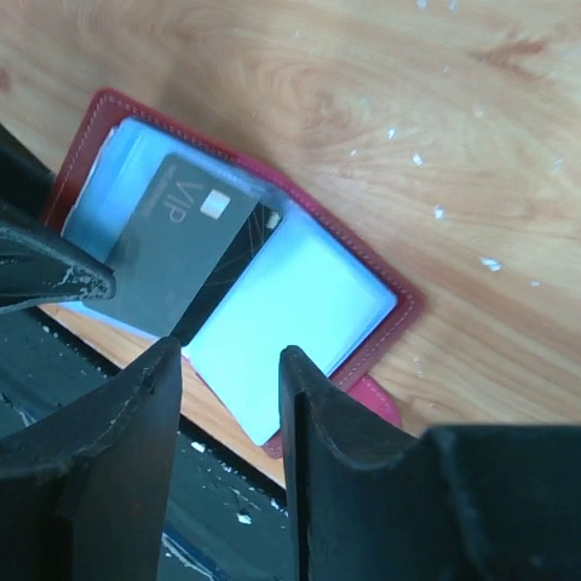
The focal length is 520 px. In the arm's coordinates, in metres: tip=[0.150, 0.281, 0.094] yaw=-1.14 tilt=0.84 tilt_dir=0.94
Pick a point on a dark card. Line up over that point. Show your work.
Dark card: pixel (199, 229)
Where the gripper would land: (323, 304)
Offset right in the image ≈ -0.041 m
Offset up in the image ≈ 0.031 m
Image right, in the arm's axes = (cos(yaw), sin(yaw)) = (cos(-1.14), sin(-1.14)) = (0.418, -0.909)
Image up, in the arm's axes = (-sin(yaw), cos(yaw)) = (0.909, 0.418)
Move = offset right · image right + offset up · image up = -0.041 · (0.418, -0.909) + 0.031 · (0.909, 0.418) = (0.011, 0.050) m
New position = tip + move = (0.150, 0.281) + (0.011, 0.050) = (0.161, 0.331) m
Distance to move = √(0.011² + 0.050²) = 0.051 m
Already lined up (within 0.02 m)? 0.051 ≥ 0.02, so no
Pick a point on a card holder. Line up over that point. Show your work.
Card holder: pixel (113, 108)
Where the gripper would land: (323, 304)
Offset right in the image ≈ -0.054 m
Offset up in the image ≈ 0.074 m
Image right, in the arm's axes = (cos(yaw), sin(yaw)) = (cos(-1.14), sin(-1.14)) = (0.418, -0.909)
Image up, in the arm's axes = (-sin(yaw), cos(yaw)) = (0.909, 0.418)
Move = offset right · image right + offset up · image up = -0.054 · (0.418, -0.909) + 0.074 · (0.909, 0.418) = (0.045, 0.080) m
New position = tip + move = (0.150, 0.281) + (0.045, 0.080) = (0.195, 0.361) m
Distance to move = √(0.045² + 0.080²) = 0.092 m
Already lined up (within 0.02 m)? 0.092 ≥ 0.02, so no
